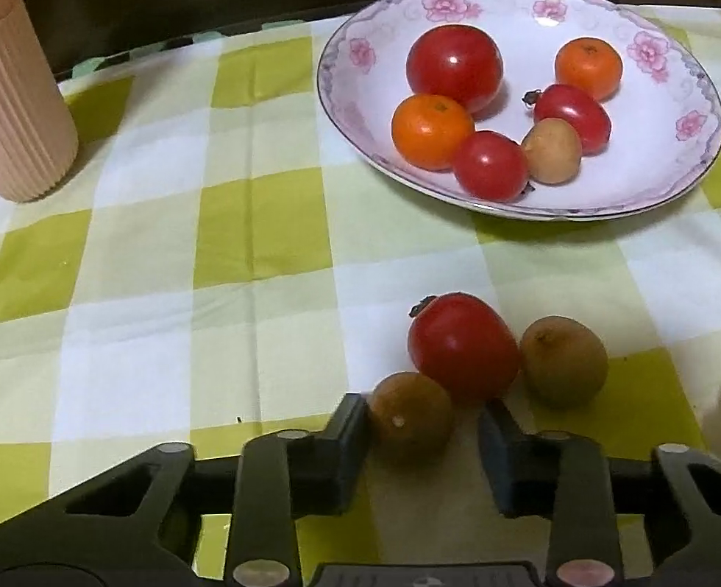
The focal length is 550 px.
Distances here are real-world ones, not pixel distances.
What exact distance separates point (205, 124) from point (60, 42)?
164 millimetres

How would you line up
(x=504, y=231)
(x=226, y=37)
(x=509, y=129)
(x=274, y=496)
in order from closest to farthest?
(x=274, y=496)
(x=504, y=231)
(x=509, y=129)
(x=226, y=37)

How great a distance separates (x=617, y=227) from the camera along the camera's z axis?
20.7 centimetres

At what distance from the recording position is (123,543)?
6.7 cm

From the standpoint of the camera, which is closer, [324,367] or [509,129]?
[324,367]

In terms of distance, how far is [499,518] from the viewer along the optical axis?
0.15m

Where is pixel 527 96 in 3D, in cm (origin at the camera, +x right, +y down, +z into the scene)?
(7.3, -8.8, 22.6)

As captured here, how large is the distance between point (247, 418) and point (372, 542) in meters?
0.06

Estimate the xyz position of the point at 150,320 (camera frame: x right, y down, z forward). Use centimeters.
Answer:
(-8.1, 1.1, 20.1)

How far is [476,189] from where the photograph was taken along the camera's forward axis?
0.644 feet

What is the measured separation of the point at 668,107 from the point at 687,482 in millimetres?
215

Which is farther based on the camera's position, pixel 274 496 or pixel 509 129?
pixel 509 129

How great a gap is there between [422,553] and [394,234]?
0.393 feet

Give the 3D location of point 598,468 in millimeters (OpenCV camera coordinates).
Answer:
(40, 31, 85)

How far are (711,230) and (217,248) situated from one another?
20.9cm

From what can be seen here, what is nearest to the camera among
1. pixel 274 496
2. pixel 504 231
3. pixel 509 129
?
pixel 274 496

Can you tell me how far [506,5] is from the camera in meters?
0.27

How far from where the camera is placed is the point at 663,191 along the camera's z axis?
17.8 centimetres

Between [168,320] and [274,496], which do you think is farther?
[168,320]

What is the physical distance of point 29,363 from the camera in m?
0.19

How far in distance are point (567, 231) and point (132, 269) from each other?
7.02 inches

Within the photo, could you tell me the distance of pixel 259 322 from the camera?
7.77 inches

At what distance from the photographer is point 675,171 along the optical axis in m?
0.19
